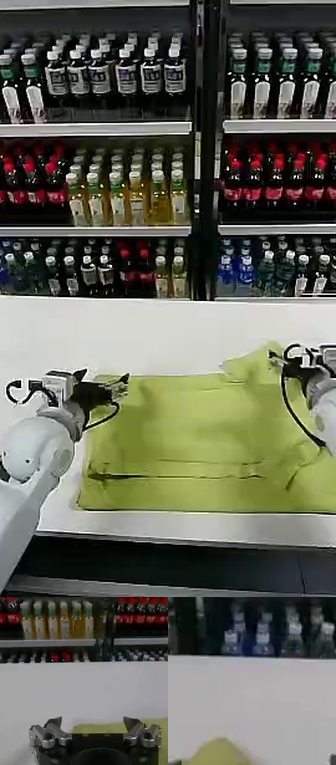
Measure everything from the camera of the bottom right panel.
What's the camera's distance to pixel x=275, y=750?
about 29.0 centimeters

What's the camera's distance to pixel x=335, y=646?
about 98.1 centimeters

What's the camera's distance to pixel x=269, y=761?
about 28.0 centimeters

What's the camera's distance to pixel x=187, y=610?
about 83.5 centimeters

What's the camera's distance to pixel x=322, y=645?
about 96.2 centimeters

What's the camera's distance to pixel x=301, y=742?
about 29.7 centimeters

